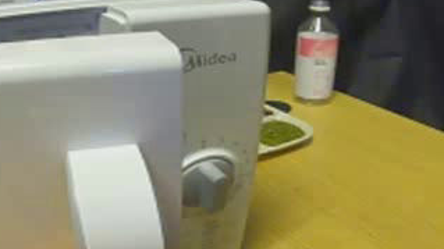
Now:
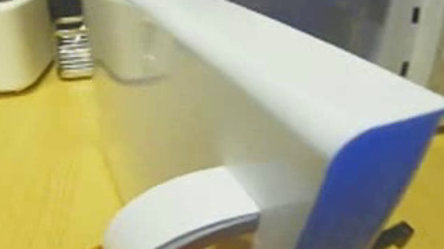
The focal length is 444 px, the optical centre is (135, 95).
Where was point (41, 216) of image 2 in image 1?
out of view
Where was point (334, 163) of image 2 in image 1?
moved
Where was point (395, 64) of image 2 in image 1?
hidden
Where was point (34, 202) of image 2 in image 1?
out of view
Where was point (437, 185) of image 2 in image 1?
out of view
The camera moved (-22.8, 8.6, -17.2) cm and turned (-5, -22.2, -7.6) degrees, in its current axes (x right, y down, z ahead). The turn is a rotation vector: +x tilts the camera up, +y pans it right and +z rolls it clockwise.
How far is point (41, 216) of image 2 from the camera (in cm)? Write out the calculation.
Same point in image 1: out of view, so can't triangulate
Estimated depth ≈ 34.9 cm
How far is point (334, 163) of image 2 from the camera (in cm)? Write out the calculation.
Same point in image 1: it moved, so can't triangulate
Estimated depth ≈ 7.9 cm
